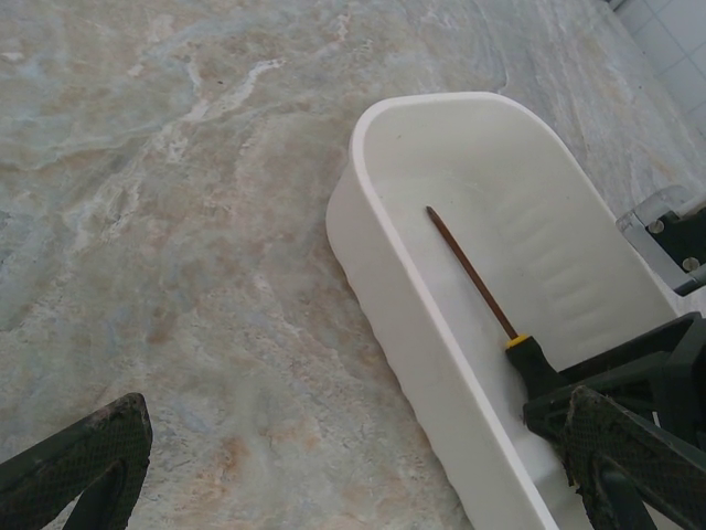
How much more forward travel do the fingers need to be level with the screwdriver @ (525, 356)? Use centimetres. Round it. ~13 cm
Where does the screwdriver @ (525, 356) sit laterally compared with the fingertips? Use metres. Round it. 0.10 m right
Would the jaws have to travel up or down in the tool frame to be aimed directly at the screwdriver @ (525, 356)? down
